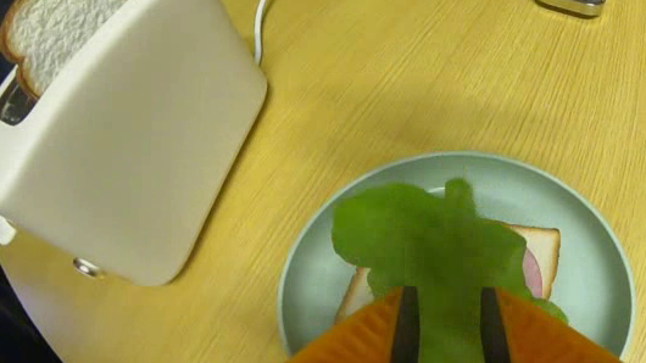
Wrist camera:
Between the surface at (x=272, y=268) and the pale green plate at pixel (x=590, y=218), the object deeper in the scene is the surface at (x=272, y=268).
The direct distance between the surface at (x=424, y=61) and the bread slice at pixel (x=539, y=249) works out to 219 mm.
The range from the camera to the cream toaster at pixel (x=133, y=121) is 217 mm.
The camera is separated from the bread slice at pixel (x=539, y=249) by 204 mm.
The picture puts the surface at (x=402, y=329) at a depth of 118 mm.
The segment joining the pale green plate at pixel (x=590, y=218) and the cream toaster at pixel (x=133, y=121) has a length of 276 mm.
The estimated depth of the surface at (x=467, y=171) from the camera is 239 mm.
